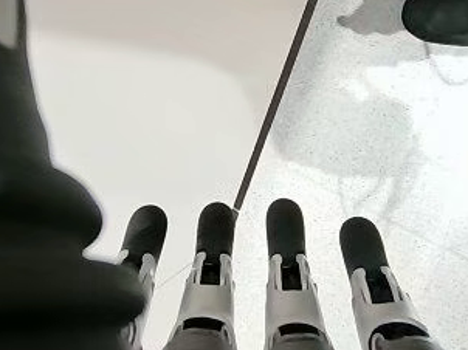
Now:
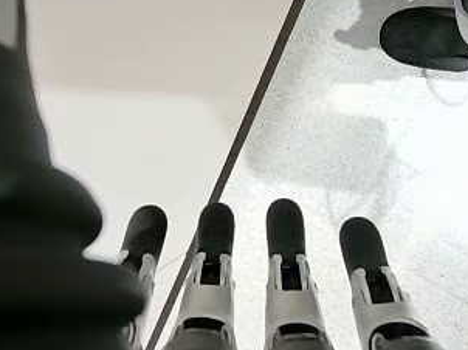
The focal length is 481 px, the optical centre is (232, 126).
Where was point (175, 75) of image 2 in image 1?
[204, 65]
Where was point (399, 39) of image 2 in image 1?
[421, 17]
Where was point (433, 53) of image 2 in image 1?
[457, 29]
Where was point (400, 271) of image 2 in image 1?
[434, 251]
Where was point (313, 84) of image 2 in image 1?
[336, 69]
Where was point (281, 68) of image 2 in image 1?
[302, 55]
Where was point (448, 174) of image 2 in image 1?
out of view
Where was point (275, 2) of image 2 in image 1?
out of view
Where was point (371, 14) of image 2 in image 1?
out of view
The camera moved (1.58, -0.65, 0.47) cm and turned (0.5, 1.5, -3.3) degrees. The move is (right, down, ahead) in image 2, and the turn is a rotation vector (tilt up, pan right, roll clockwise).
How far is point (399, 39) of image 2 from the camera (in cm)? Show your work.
Match in image 1: (421, 17)
Lens distortion: small
Without the rotation = (421, 17) rotated by (-0.5, -1.5, 3.3) degrees = (412, 33)
Parallax in x = 412 - 399 = 13 px
Pixels from centre = 412 - 232 = 180 px
Depth = (focal length * move right - pixels from centre * move ahead) / parallax = (481 * 1.58 - 180 * 0.47) / 13 = (759.98 - 84.6) / 13 = 675.38 / 13 = 52.0 cm
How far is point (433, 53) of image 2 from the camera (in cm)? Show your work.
Match in image 1: (457, 29)
Lens distortion: small
Without the rotation = (457, 29) rotated by (-0.5, -1.5, 3.3) degrees = (446, 47)
Parallax in x = 446 - 433 = 13 px
Pixels from centre = 446 - 232 = 214 px
Depth = (focal length * move right - pixels from centre * move ahead) / parallax = (481 * 1.58 - 214 * 0.47) / 13 = (759.98 - 100.58) / 13 = 659.4 / 13 = 50.7 cm
